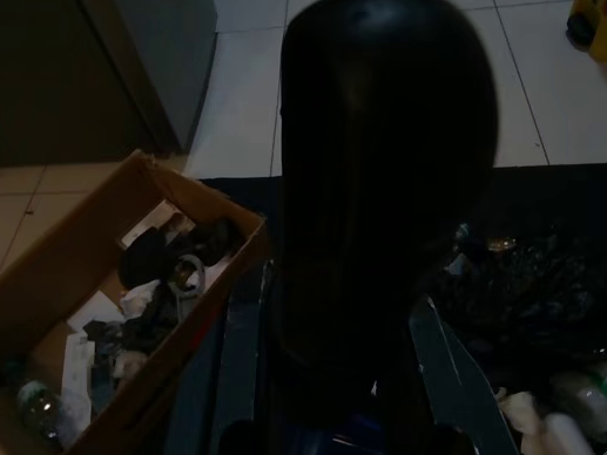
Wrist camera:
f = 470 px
**Okay, the surface at (180,434) versus the surface at (19,405): which one's closer to the camera?
A) the surface at (180,434)
B) the surface at (19,405)**
A

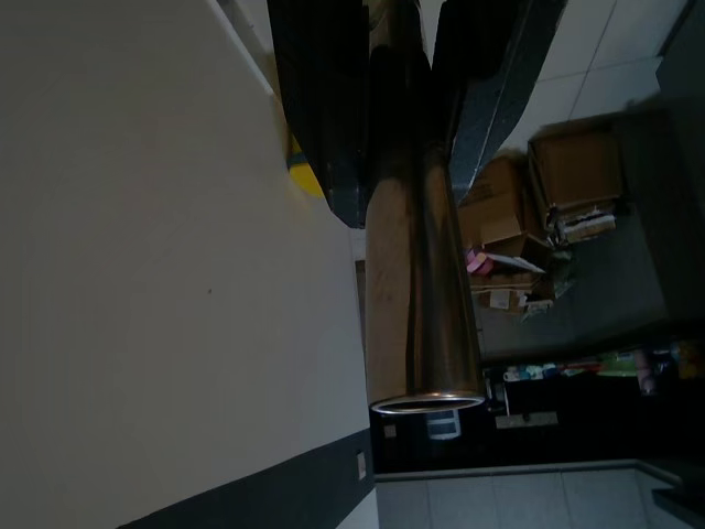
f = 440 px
**Okay, the surface at (305,187) versus the surface at (533,71): which one's closer to the camera?
A) the surface at (533,71)
B) the surface at (305,187)**
A

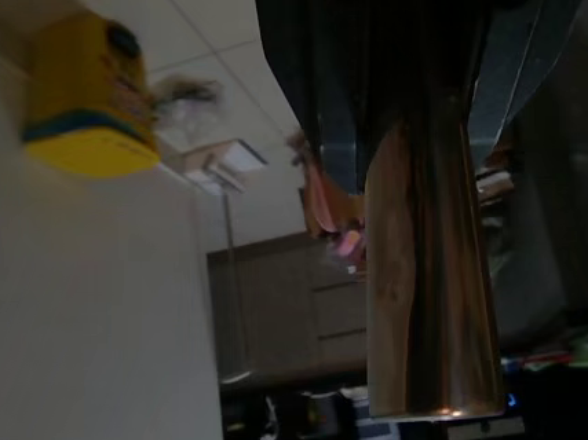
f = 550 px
**Okay, the surface at (402,102) versus the surface at (194,32): which one's closer to the camera?
A) the surface at (402,102)
B) the surface at (194,32)**
A

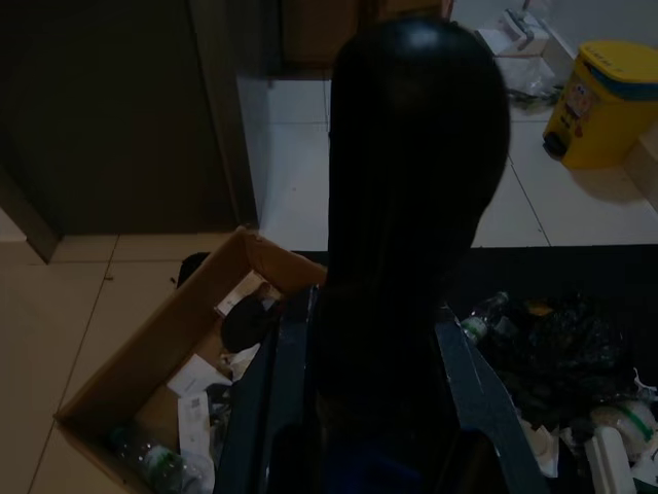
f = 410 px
**Okay, the surface at (270,189) versus the surface at (228,54): which one's closer to the camera?
A) the surface at (228,54)
B) the surface at (270,189)**
A

